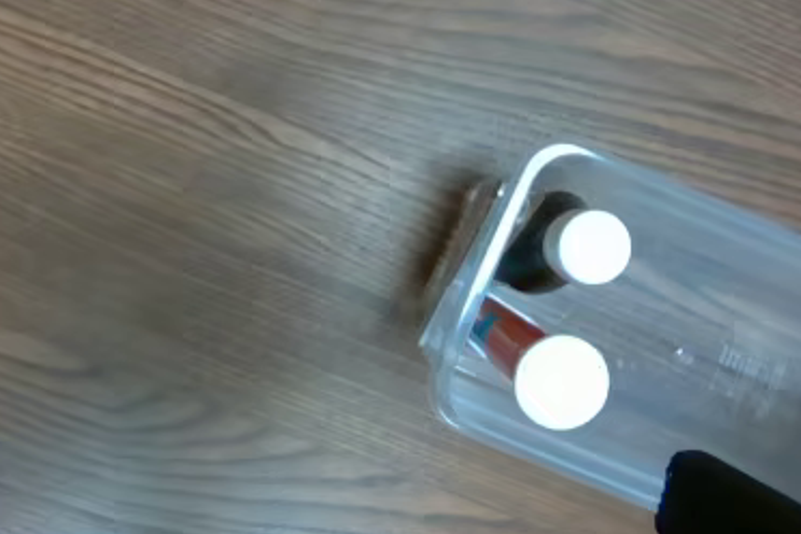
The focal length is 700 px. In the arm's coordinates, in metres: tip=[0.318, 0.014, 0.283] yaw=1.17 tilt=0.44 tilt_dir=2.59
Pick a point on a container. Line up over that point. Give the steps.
Container: at (797, 364)
Where the gripper would land: (283, 276)
Error right in the image: about 0.302 m
Error up in the image: about -0.051 m
Image right, in the arm's axes = (cos(yaw), sin(yaw)) = (cos(1.17), sin(1.17)) = (0.390, 0.921)
Image up, in the arm's axes = (-sin(yaw), cos(yaw)) = (-0.921, 0.390)
Move = error right * image right + error up * image up = 0.302 * (0.390, 0.921) + (-0.051) * (-0.921, 0.390) = (0.165, 0.258) m
Goal = tip + move = (0.318, 0.014) + (0.165, 0.258) = (0.483, 0.272) m
Distance to move = sqrt(0.165^2 + 0.258^2) = 0.306 m
Already lined up (within 0.02 m)? 0.306 >= 0.02, so no
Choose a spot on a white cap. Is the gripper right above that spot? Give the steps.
White cap: at (563, 367)
Where the gripper would land: (283, 276)
Error right in the image: about 0.100 m
Error up in the image: about -0.020 m
Image right, in the arm's axes = (cos(yaw), sin(yaw)) = (cos(1.17), sin(1.17)) = (0.390, 0.921)
Image up, in the arm's axes = (-sin(yaw), cos(yaw)) = (-0.921, 0.390)
Move = error right * image right + error up * image up = 0.100 * (0.390, 0.921) + (-0.020) * (-0.921, 0.390) = (0.057, 0.084) m
Goal = tip + move = (0.318, 0.014) + (0.057, 0.084) = (0.375, 0.098) m
Distance to move = sqrt(0.057^2 + 0.084^2) = 0.102 m
Lined up (within 0.02 m)? 0.102 >= 0.02, so no
